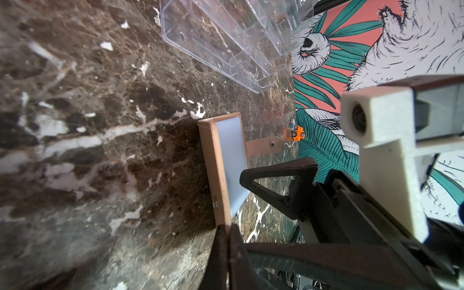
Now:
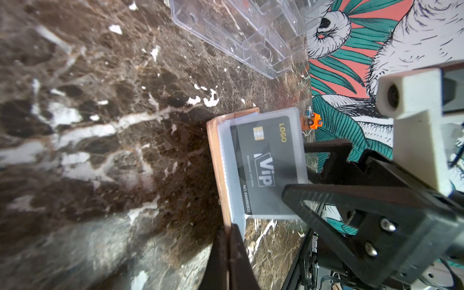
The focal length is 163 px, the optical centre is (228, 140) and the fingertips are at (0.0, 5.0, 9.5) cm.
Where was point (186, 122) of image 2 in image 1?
[172, 134]
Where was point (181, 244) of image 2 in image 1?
[162, 254]
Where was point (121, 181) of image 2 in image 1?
[104, 191]
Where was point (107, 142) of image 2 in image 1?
[92, 153]
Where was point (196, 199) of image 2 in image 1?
[179, 208]
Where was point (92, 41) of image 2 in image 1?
[83, 57]
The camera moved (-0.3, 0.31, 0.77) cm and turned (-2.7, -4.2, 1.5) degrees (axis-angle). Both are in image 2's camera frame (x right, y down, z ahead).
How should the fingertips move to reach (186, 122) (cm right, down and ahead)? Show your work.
In image 1: (172, 134)
Lens distortion: small
Corrected for the turn = (172, 134) rotated by (2.7, 4.2, -1.5) degrees = (185, 128)
Shift in y = 128 − 122 = 6 px, too small to triangulate
Estimated depth ≈ 12.3 cm
Right of the camera = (x − centre x) × depth / focal length = (186 − 228) × 12.3 / 163 = -3.2 cm
Down from the camera = (y − centre y) × depth / focal length = (122 − 140) × 12.3 / 163 = -1.4 cm
From the fingertips = (right, down, depth) − fingertips = (-3.2, -1.4, 12.3) − (0.0, 5.0, 9.5) = (-3.2, -6.4, 2.8) cm
Between the fingers? no
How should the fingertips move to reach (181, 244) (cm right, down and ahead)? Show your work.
In image 1: (162, 254)
Lens distortion: small
Corrected for the turn = (162, 254) rotated by (2.7, 4.2, -1.5) degrees = (180, 242)
Shift in y = 242 − 244 = -2 px, too small to triangulate
Estimated depth ≈ 11.2 cm
Right of the camera ≈ -3.2 cm
Down from the camera ≈ 6.7 cm
From the fingertips = (right, down, depth) − fingertips = (-3.2, 6.7, 11.2) − (0.0, 5.0, 9.5) = (-3.2, 1.7, 1.7) cm
Between the fingers? no
